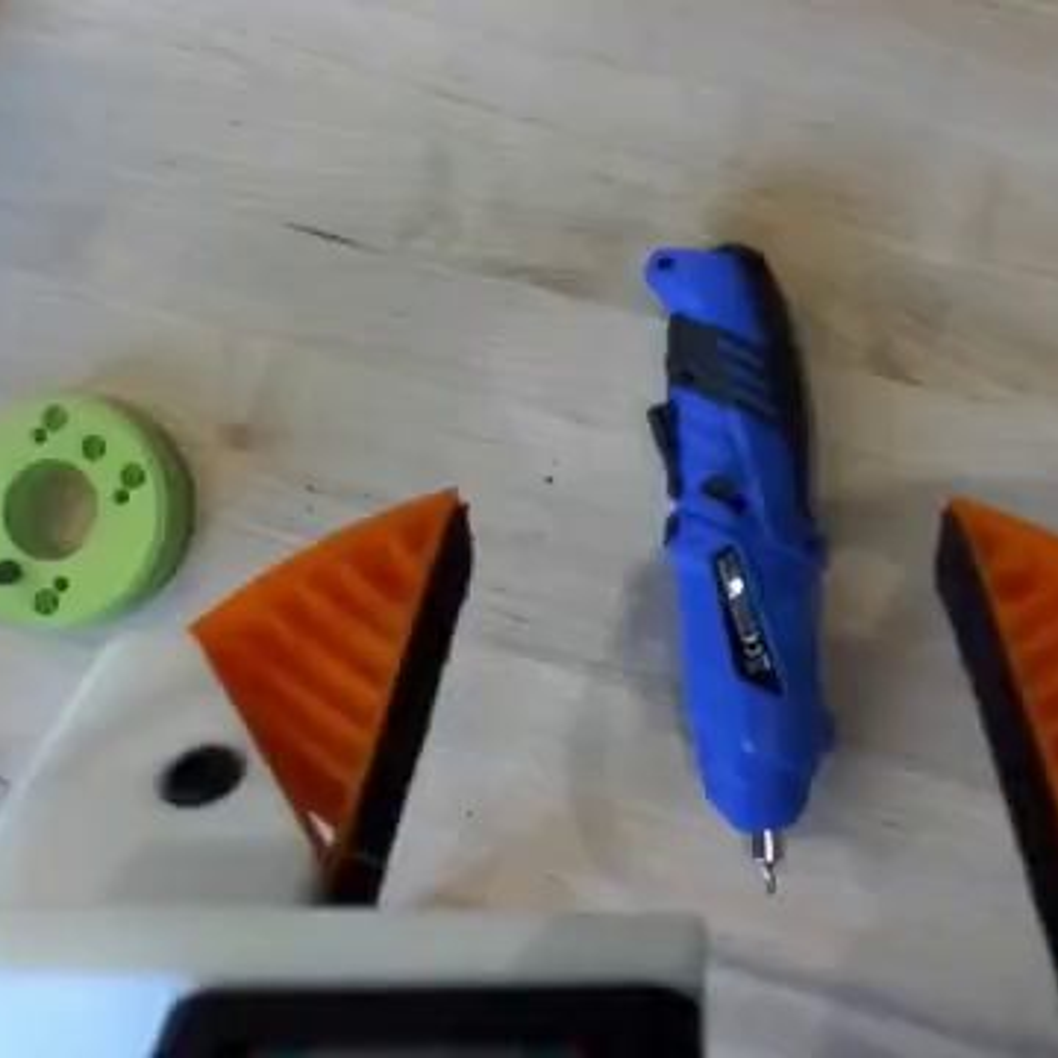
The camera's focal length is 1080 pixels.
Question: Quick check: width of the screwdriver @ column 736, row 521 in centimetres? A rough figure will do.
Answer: 5cm

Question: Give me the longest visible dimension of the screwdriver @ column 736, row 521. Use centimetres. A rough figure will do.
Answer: 20cm

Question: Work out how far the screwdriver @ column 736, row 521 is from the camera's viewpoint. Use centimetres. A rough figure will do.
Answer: 36cm

